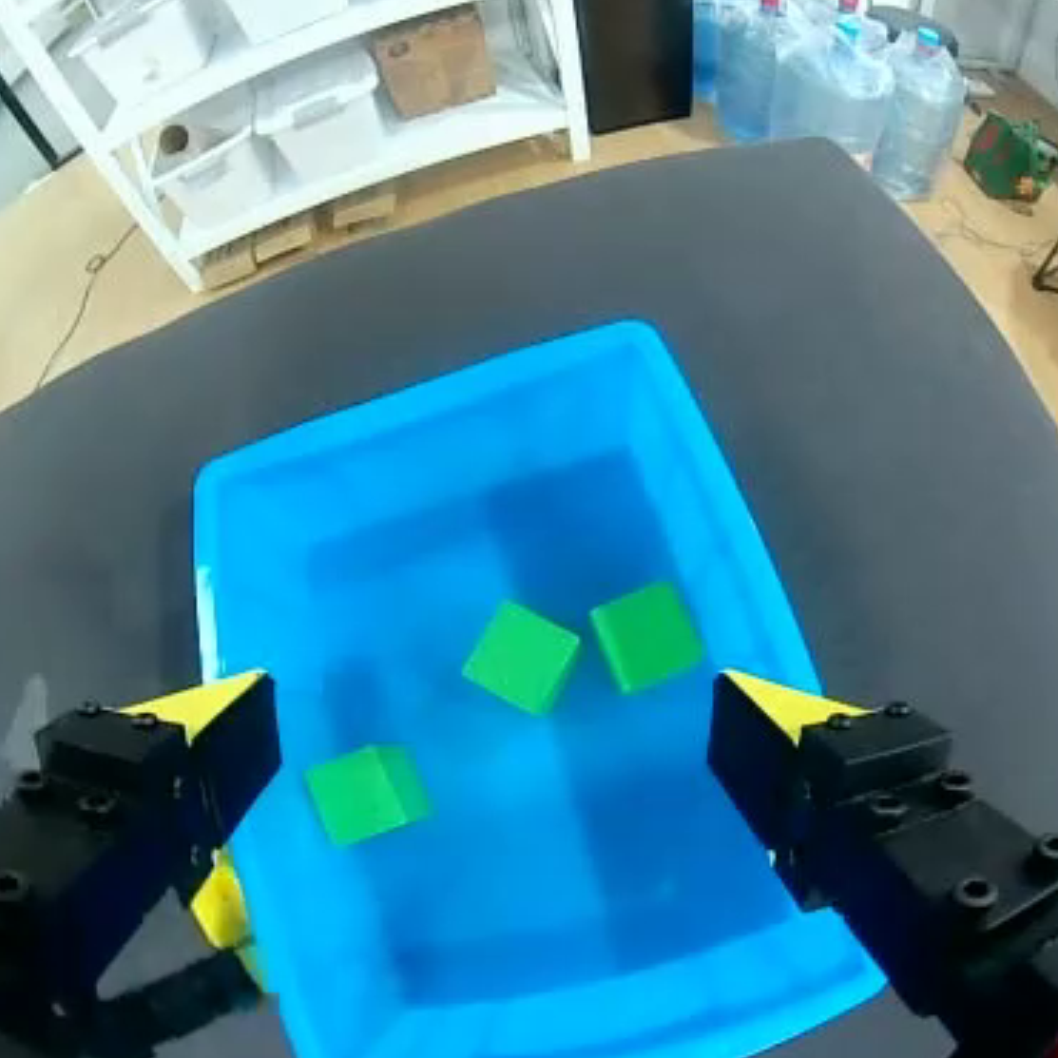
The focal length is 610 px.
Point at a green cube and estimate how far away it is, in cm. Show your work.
Location: (526, 654)
Edge pixels: (484, 636), (566, 682)
Size in the image = sqrt((566 - 484)^2 + (682 - 636)^2) = 94 px
Actual size: about 3.1 cm
Depth = focal length * actual size / size in the image = 610 * 3.1 / 94 = 20.1 cm
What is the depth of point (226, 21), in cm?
102.4
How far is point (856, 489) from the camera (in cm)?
23.0
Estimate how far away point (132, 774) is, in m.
0.06
